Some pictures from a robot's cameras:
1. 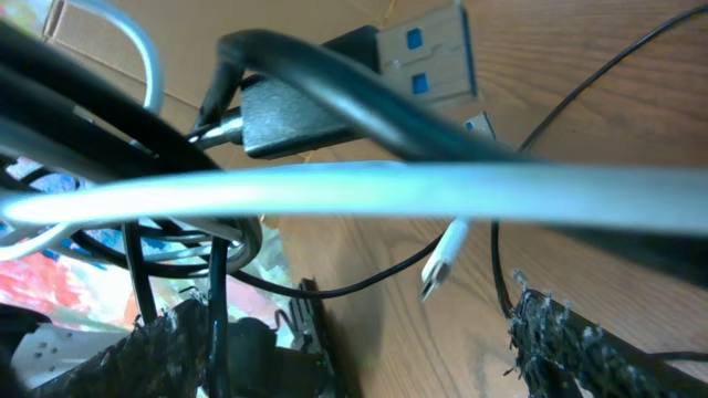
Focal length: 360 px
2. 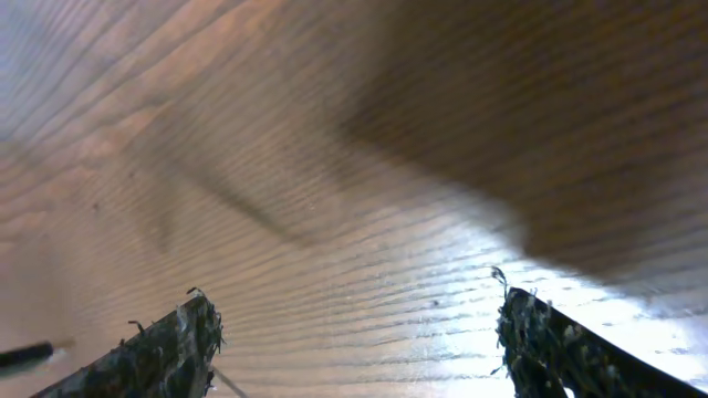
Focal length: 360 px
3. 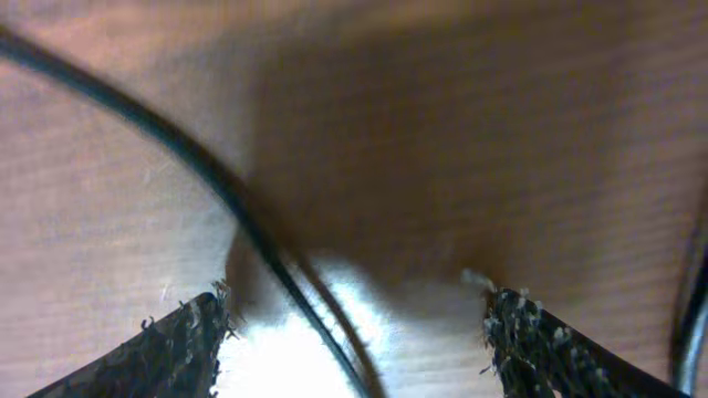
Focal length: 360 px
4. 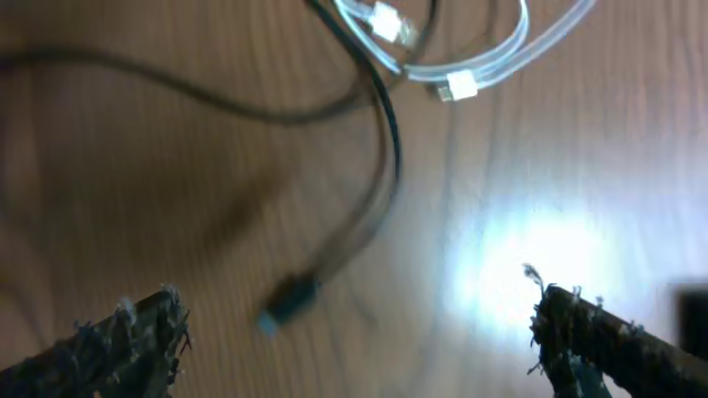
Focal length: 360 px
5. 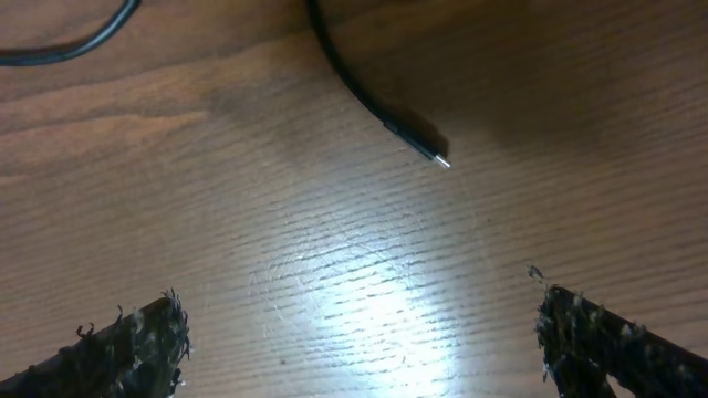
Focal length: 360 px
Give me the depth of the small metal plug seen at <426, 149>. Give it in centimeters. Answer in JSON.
{"value_cm": 15.1}
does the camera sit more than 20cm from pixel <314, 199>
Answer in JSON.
{"value": false}
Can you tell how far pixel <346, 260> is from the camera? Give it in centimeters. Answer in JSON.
{"value_cm": 17.1}
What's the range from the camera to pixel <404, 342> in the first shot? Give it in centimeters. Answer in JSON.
{"value_cm": 39.2}
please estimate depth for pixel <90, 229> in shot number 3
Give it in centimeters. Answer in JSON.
{"value_cm": 10.3}
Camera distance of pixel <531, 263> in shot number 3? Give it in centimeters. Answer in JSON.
{"value_cm": 9.4}
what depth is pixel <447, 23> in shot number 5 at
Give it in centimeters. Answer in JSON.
{"value_cm": 14.1}
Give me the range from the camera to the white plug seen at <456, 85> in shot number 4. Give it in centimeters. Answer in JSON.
{"value_cm": 21.5}
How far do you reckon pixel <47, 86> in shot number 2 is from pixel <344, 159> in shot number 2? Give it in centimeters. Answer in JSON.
{"value_cm": 23.4}
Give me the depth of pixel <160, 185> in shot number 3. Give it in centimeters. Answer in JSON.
{"value_cm": 9.8}
